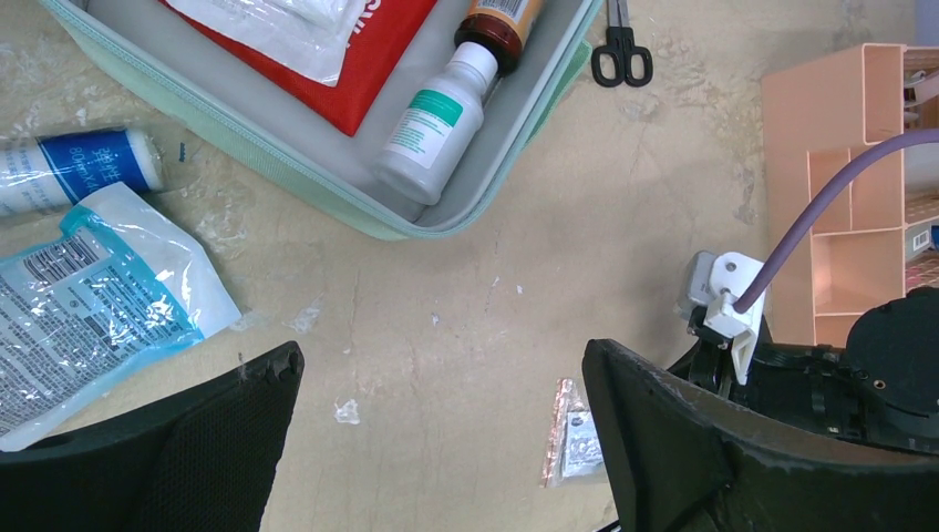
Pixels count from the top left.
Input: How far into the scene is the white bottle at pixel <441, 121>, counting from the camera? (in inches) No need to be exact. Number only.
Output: 11
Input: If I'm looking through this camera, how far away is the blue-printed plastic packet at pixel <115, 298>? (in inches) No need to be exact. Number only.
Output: 9
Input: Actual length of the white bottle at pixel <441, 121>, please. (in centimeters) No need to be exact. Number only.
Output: 10
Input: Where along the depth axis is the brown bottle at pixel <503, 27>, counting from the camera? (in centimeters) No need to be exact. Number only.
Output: 29
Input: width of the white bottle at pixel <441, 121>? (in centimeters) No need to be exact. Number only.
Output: 4
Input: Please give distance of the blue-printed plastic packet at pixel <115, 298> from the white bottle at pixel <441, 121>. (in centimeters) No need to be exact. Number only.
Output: 20
